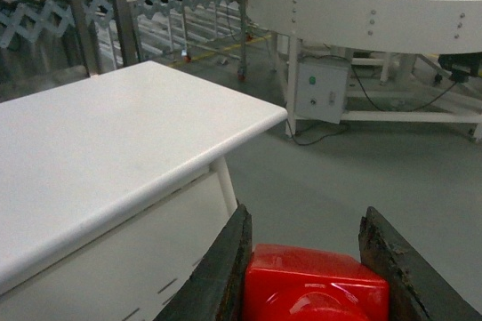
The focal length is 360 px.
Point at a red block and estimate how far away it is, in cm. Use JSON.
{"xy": [315, 294], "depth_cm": 7.3}
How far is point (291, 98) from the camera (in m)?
1.981
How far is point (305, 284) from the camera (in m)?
0.078
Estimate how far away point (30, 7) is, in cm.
160.3
